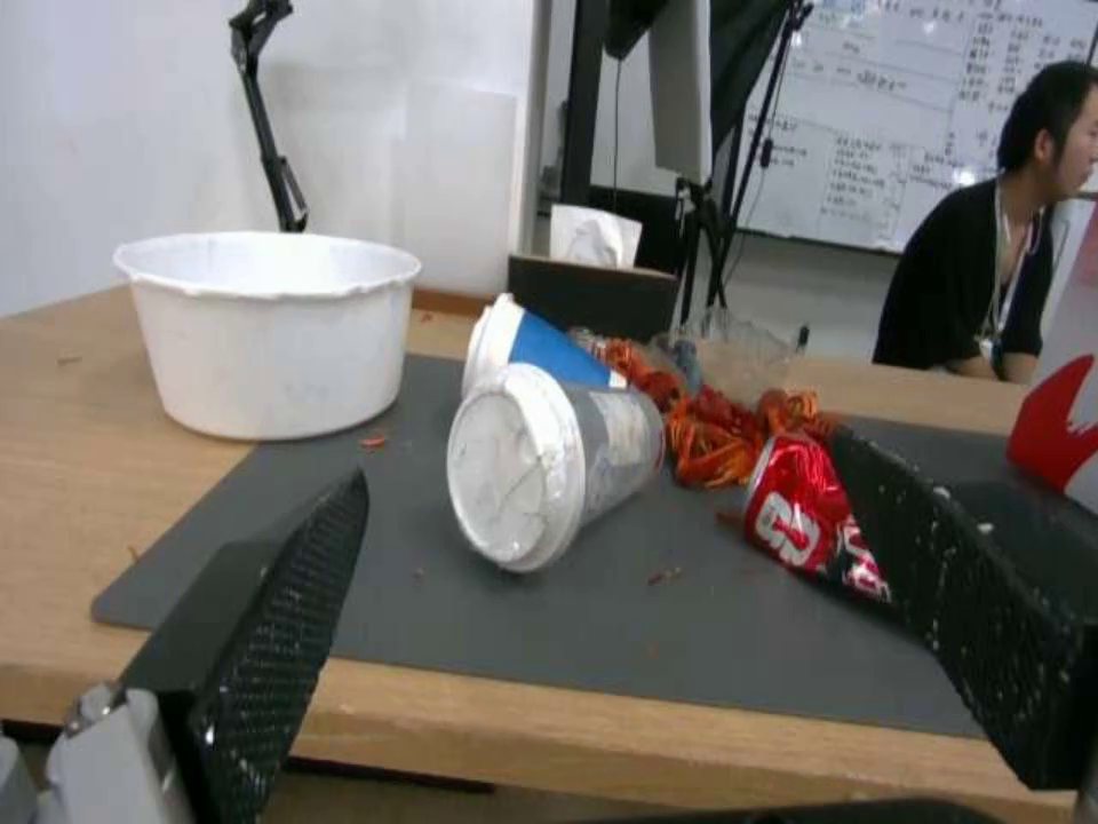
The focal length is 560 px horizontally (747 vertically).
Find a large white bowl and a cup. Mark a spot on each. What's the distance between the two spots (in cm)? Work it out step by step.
Large white bowl: pixel (276, 333), depth: about 38.4 cm
Cup: pixel (547, 453), depth: about 28.5 cm
Offset across the image: about 19.7 cm
Depth offset = 38.4 - 28.5 = 9.9 cm
Total distance = sqrt(offset across the image^2 + depth offset^2) = sqrt(19.7^2 + 9.9^2) = 22.0 cm
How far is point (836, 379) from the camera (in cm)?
77.8
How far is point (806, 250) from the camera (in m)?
2.77
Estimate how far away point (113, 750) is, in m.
0.06
